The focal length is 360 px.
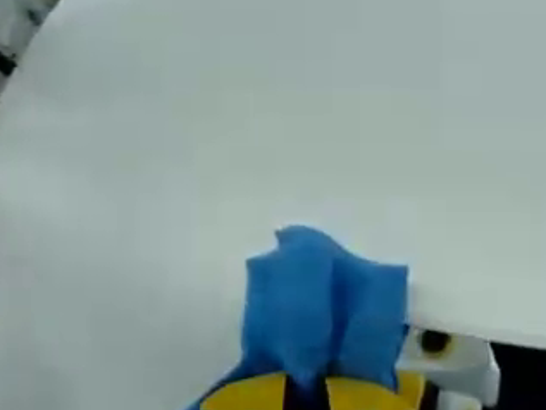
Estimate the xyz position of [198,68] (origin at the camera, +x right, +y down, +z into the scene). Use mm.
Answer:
(-52, -96, 238)

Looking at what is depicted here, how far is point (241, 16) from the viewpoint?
24.2 cm

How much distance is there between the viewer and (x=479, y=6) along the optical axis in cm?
16.3

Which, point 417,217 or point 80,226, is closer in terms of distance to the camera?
point 417,217

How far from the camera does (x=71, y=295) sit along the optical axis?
216mm

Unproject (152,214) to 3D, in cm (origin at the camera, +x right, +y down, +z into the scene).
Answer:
(-7.1, 0.5, 20.5)

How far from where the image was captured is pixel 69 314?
0.693ft

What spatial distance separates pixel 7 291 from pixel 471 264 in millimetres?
353

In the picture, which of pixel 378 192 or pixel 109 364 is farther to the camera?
pixel 109 364

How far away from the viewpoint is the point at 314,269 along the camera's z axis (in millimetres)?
117

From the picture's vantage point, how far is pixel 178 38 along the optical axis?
0.266 m

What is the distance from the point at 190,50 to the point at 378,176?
17.8 centimetres

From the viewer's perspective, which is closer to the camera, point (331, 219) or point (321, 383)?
point (321, 383)

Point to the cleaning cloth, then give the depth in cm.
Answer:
(317, 309), 11.1 cm

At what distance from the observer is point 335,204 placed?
0.160 metres

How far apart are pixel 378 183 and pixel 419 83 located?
58 mm

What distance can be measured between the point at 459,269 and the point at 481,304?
0.017 meters

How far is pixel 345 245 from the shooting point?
151 mm
